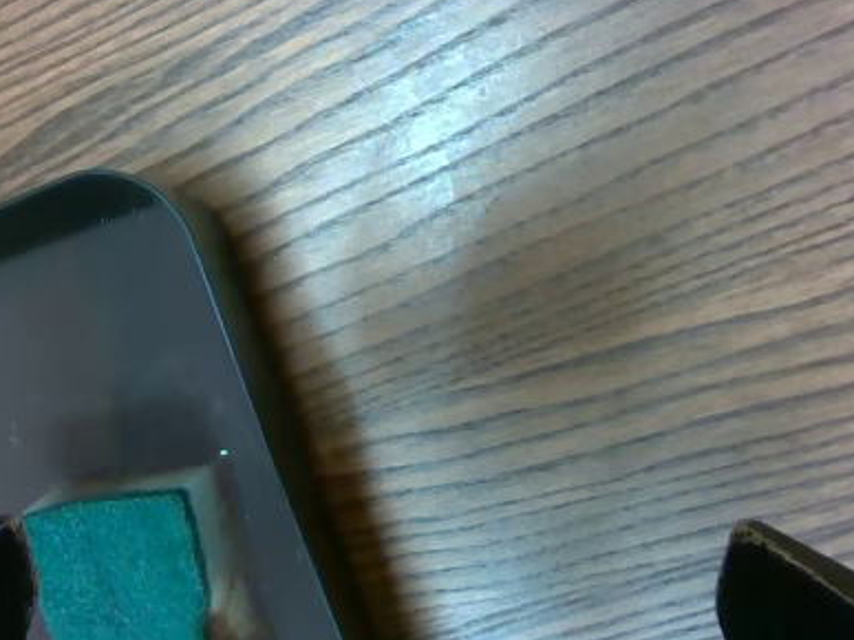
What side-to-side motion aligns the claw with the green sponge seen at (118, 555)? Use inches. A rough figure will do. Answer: left by 3
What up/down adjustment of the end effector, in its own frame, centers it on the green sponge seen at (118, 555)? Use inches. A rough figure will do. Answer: down by 3
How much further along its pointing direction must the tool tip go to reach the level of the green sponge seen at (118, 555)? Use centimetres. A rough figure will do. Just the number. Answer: 8
